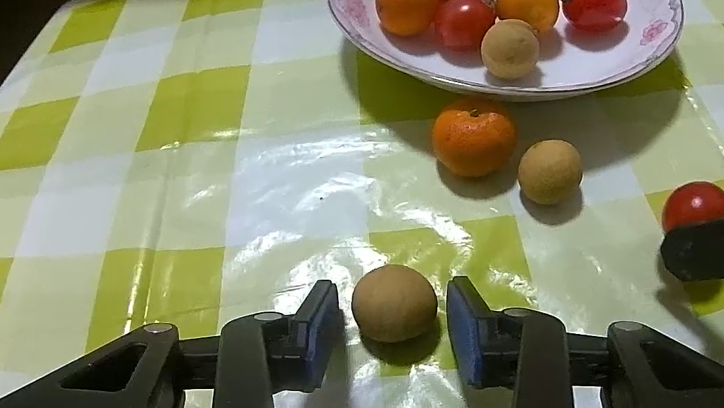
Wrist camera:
Which horizontal direction does the mandarin at 473,136 take toward the green-and-white checked cloth at 125,153 in this image, right or left?
Left.
I need to know whether the mandarin at 473,136 is too wide for fingers that open to 7 centimetres. Is it? Reply YES or NO.
NO.
Consider the brown longan at 394,304. Is the green-and-white checked cloth at 125,153 to its right or its left in the image?
Left.
If the green-and-white checked cloth at 125,153 is the reference, is the brown longan at 394,304 farther from the camera or closer?
Closer.
